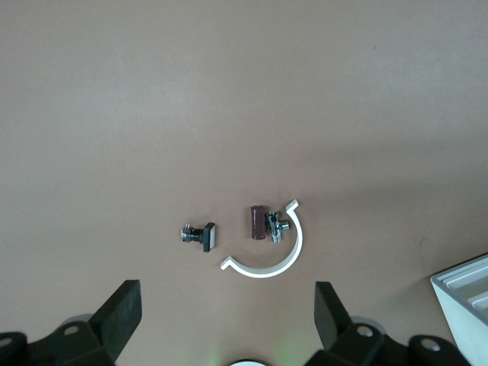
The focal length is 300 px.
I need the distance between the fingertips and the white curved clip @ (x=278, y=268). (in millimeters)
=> 438
